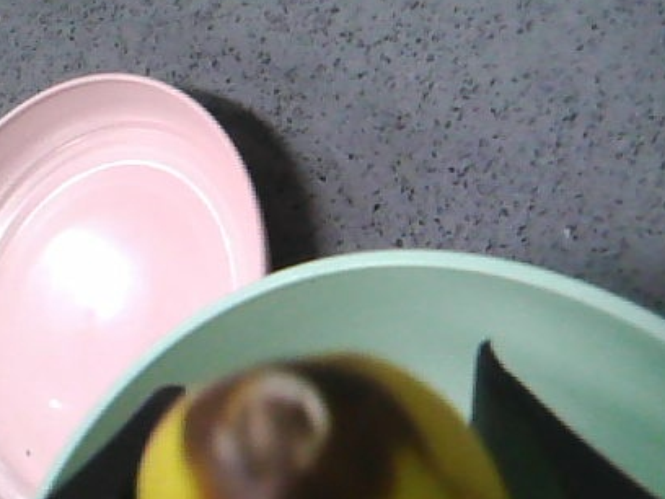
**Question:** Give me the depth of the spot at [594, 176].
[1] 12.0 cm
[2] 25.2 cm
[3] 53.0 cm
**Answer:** 2

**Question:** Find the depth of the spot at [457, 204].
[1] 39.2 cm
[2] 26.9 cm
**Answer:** 2

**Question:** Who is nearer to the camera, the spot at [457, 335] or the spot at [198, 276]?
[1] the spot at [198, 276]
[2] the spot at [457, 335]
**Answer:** 2

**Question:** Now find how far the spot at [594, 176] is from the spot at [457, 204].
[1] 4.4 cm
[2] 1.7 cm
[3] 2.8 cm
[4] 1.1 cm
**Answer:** 1

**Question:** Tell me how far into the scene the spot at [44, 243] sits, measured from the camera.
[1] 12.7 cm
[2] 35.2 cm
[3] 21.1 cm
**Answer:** 2

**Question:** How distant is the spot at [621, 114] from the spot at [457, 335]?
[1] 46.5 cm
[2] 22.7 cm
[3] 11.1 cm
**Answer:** 3

